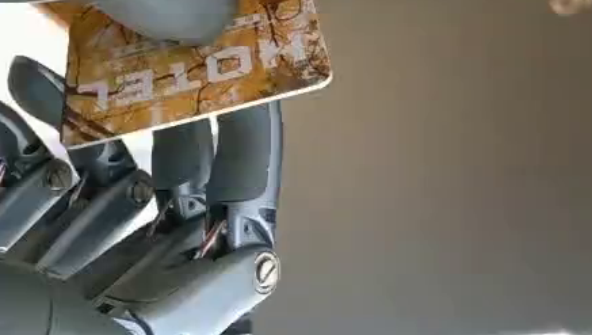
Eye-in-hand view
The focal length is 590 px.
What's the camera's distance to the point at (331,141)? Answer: 28.5 cm, roughly.
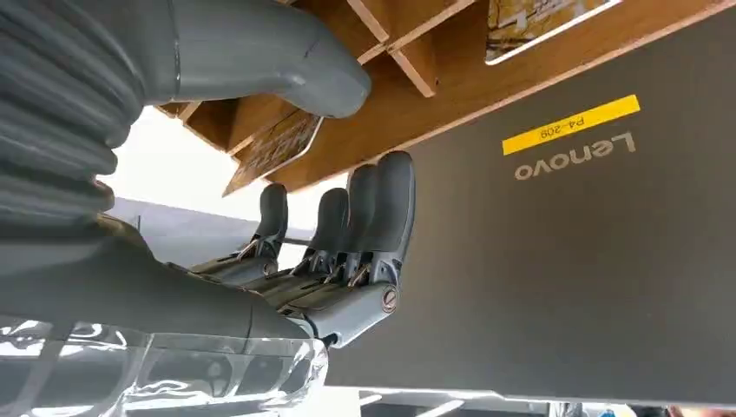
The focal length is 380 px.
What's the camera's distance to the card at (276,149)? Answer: 14.8 cm, roughly.
